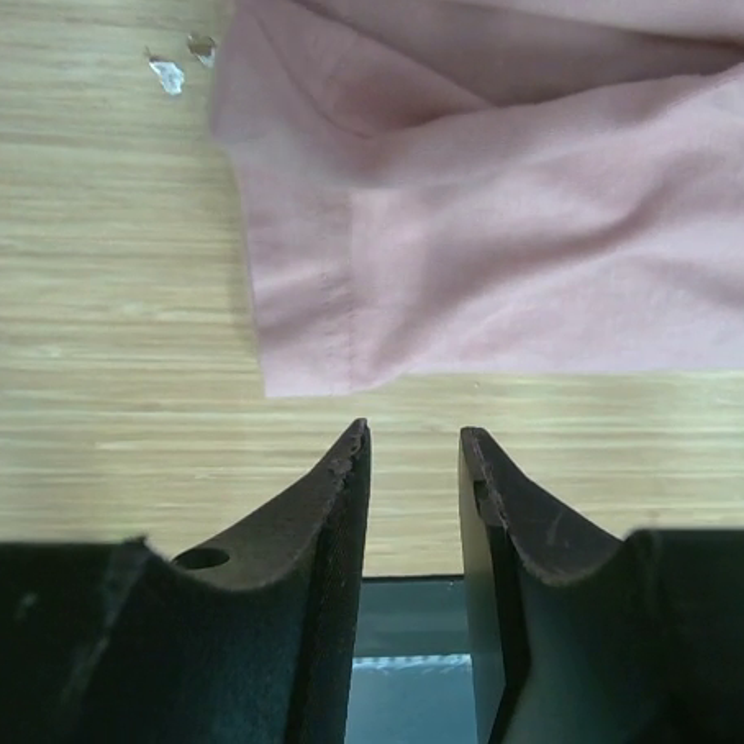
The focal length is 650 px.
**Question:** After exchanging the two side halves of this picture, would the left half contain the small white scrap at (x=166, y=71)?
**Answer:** no

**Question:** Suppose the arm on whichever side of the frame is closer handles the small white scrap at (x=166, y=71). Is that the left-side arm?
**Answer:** yes

